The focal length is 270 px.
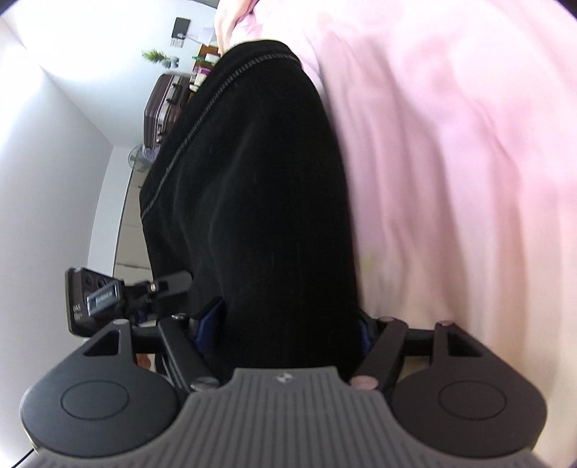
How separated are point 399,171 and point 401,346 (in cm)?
7.9

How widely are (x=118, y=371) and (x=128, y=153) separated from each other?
3132 millimetres

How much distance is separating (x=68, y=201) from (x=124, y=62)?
1385 millimetres

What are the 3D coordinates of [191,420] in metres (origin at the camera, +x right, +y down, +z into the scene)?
(-0.019, 0.036, 0.044)

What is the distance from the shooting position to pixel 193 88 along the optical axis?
1.25 metres

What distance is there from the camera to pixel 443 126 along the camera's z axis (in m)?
0.09

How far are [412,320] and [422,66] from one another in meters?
0.12

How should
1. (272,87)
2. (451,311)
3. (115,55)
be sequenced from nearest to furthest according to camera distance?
1. (451,311)
2. (272,87)
3. (115,55)

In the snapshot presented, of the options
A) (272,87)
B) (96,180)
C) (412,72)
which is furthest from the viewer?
(96,180)

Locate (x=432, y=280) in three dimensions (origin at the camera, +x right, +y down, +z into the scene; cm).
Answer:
(5.8, 1.5, 9.5)

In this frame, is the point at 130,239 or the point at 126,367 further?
the point at 130,239

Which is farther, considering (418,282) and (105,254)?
(105,254)

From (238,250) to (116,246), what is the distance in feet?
9.46

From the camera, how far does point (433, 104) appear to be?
3.83 inches

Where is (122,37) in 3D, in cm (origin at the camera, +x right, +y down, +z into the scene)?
(-100.7, -127.2, 107.2)

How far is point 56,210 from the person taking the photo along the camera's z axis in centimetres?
175.5

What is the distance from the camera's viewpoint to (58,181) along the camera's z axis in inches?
67.20

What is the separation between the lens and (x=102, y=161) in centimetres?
231.0

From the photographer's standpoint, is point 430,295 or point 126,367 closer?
point 126,367

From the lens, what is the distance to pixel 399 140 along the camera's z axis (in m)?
0.12

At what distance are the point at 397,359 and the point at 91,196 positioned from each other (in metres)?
3.02

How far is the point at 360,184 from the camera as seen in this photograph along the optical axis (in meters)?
0.13

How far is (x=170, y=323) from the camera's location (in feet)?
0.29
